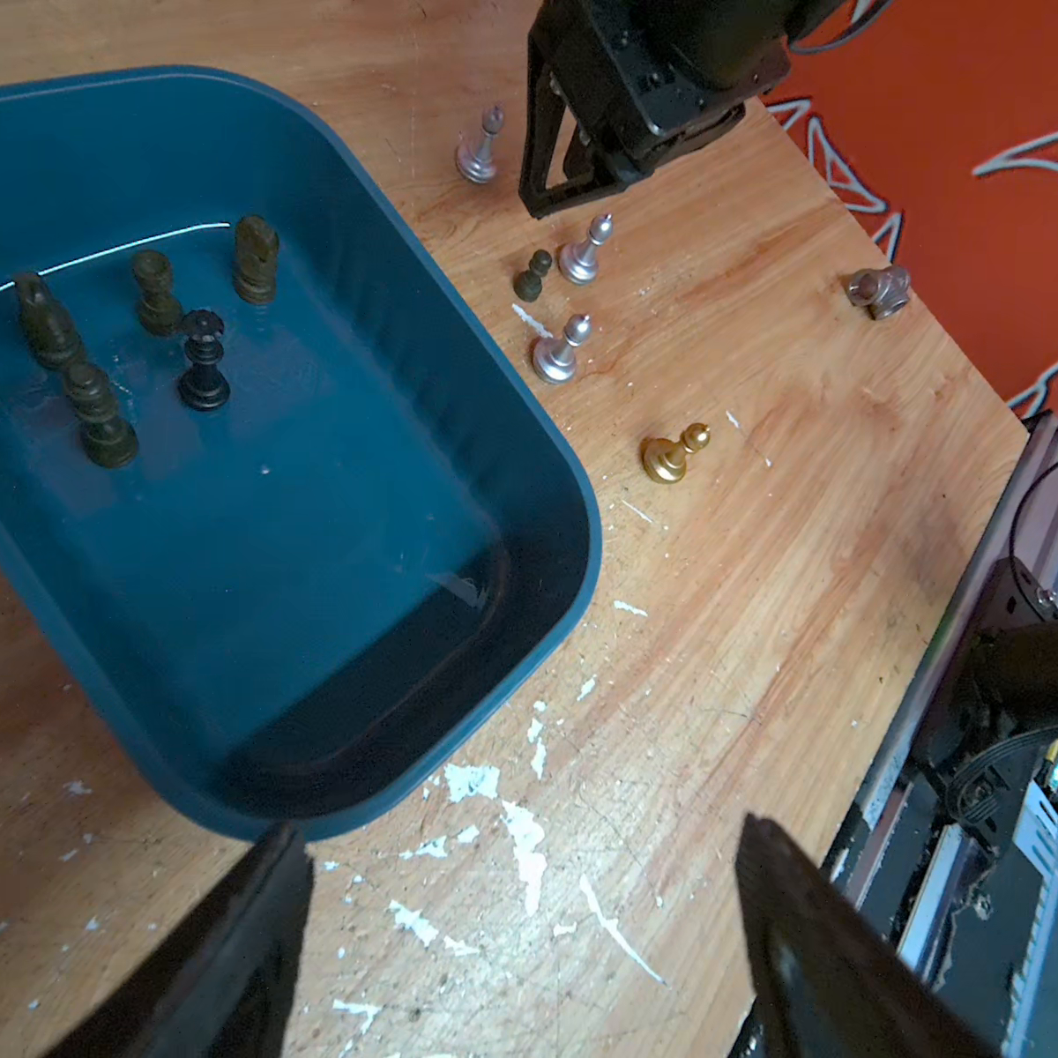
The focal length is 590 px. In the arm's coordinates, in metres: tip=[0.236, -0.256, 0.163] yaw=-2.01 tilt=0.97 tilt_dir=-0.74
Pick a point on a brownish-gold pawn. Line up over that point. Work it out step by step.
Brownish-gold pawn: pixel (662, 453)
Where the gripper would land: (363, 826)
Gap right in the picture ≈ 0.138 m
Gap up in the picture ≈ 0.167 m
Picture right, in the arm's axes = (cos(yaw), sin(yaw)) = (cos(-2.01), sin(-2.01)) = (-0.425, -0.905)
Picture up, in the arm's axes = (-sin(yaw), cos(yaw)) = (0.905, -0.425)
Move = gap right × picture right + gap up × picture up = 0.138 × (-0.425, -0.905) + 0.167 × (0.905, -0.425) = (0.092, -0.196) m
Target = tip + move = (0.236, -0.256) + (0.092, -0.196) = (0.328, -0.452) m
Length of the move = √(0.092² + (-0.196)²) = 0.217 m
Lined up before moving (within 0.02 m)? 0.217 ≥ 0.02, so no
